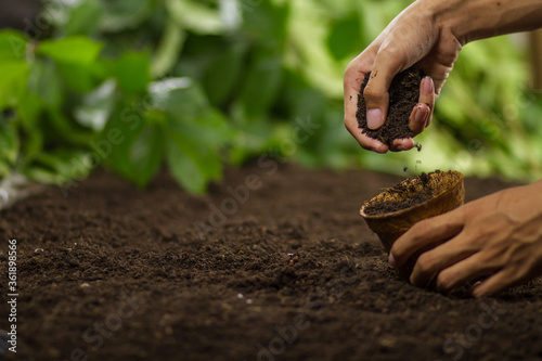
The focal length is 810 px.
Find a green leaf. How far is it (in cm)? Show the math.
Pixel: (191, 162)
Endpoints: (170, 129), (206, 184)
Size in the image = √((206 - 170)² + (184 - 129)²) = 66 px
Actual size ≈ 8.0 cm
Depth = focal length · actual size / size in the image = 810 · 8.0 / 66 = 98.2 cm
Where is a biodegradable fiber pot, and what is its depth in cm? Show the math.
Pixel: (422, 200)
Endpoints: (369, 226), (462, 179)
Size in the image = √((462 - 369)² + (226 - 179)²) = 104 px
Actual size ≈ 8.0 cm
Depth = focal length · actual size / size in the image = 810 · 8.0 / 104 = 62.3 cm
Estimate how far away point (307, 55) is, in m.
1.307
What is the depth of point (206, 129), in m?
0.974
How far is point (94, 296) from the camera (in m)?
0.583
